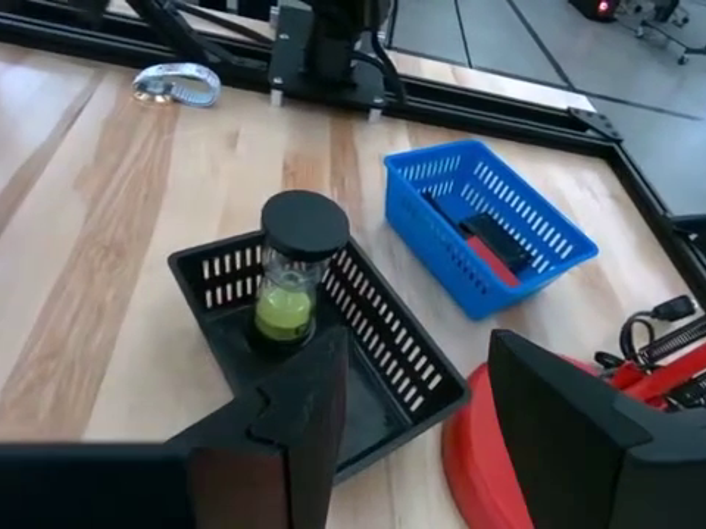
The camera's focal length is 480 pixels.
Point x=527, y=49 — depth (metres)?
Somewhere near 3.409 m.
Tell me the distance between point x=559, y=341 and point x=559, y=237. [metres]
Around 0.086 m, point to point.
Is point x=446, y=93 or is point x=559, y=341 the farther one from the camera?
I'd go with point x=446, y=93.
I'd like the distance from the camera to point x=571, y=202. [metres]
It's 0.512 m away.
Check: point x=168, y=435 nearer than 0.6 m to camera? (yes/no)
Yes.
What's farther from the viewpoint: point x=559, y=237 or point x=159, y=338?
Looks like point x=559, y=237.
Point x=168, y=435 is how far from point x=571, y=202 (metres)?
That's roughly 0.450 m.
